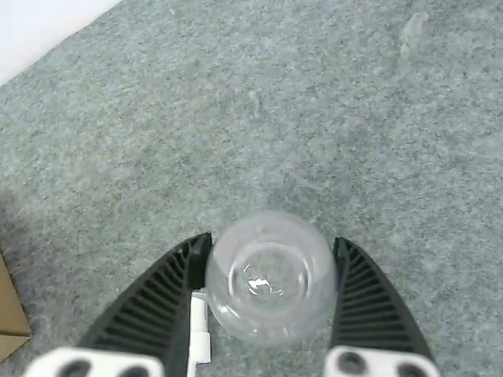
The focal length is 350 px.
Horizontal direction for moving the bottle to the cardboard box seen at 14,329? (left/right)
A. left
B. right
A
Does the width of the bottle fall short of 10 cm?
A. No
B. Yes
B
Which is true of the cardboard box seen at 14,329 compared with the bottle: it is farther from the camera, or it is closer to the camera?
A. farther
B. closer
A
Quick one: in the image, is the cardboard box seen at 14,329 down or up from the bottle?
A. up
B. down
B
